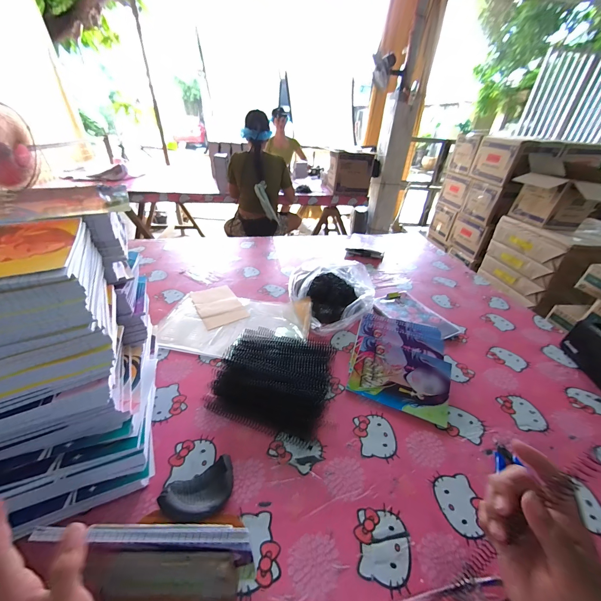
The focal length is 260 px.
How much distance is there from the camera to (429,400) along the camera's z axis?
0.531 metres

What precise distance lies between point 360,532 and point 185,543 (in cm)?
24.9

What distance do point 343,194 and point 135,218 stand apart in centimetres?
162.8

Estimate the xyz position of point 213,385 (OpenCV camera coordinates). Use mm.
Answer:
(-176, 172, 529)

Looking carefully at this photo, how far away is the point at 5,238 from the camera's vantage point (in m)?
0.281

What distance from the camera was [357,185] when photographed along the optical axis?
1966 millimetres

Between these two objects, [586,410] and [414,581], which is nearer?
[414,581]

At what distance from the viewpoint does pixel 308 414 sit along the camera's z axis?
49.4cm

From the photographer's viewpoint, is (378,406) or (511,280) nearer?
(378,406)

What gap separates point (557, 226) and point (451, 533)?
87.00 inches

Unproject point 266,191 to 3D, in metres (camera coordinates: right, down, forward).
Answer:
(-0.221, -0.703, 1.702)

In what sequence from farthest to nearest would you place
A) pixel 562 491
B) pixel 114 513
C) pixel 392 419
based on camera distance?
pixel 392 419
pixel 114 513
pixel 562 491

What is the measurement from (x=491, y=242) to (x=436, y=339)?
1928 mm

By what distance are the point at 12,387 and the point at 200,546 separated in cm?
24.6

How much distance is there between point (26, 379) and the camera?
0.272 meters

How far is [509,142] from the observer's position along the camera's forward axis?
6.135ft

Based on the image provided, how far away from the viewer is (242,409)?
1.677 ft

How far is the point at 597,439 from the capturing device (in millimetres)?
492

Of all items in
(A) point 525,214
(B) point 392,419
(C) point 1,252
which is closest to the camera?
(C) point 1,252

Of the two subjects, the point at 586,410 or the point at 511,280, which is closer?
the point at 586,410

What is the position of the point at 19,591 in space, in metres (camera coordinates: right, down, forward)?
(-0.208, 0.215, 0.195)

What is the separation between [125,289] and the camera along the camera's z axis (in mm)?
427

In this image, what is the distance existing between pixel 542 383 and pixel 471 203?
83.84 inches
